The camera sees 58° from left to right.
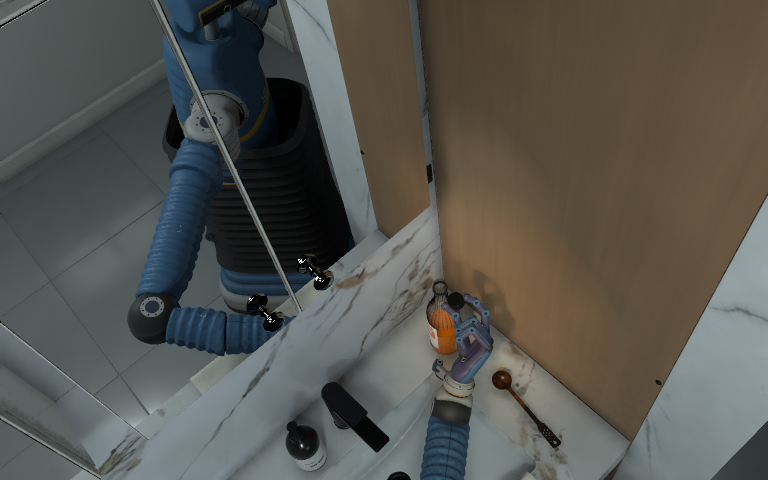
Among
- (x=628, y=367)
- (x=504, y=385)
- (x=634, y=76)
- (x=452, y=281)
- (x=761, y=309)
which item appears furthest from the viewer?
(x=452, y=281)

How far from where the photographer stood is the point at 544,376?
1.60 meters

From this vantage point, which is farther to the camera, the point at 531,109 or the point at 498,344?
the point at 498,344

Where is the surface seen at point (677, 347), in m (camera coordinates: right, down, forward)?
(0.472, 0.173, 1.120)

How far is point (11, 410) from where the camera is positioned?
80.0 cm

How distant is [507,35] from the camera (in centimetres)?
94.9

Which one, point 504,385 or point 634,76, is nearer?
point 634,76

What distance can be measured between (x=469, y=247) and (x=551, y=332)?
24.7cm

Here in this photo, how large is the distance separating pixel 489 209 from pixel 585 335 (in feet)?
1.01

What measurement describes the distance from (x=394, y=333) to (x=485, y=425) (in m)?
0.31

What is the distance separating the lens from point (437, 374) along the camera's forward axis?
1.66 meters

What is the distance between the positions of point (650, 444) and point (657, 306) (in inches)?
19.12

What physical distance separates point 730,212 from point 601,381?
66.7cm

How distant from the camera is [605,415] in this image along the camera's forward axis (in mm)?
1517

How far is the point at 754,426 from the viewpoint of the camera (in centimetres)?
109.6

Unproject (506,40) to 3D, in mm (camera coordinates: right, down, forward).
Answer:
(168, -274, 958)

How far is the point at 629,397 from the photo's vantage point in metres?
1.37

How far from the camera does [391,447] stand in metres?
1.70

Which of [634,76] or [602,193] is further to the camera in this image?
[602,193]

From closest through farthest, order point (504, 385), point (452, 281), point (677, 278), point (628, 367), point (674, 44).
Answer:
point (674, 44) < point (677, 278) < point (628, 367) < point (504, 385) < point (452, 281)

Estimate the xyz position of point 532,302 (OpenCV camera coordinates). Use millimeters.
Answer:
(306, 129, 1435)

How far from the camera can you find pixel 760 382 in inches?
39.80

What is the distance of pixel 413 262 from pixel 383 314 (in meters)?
0.15
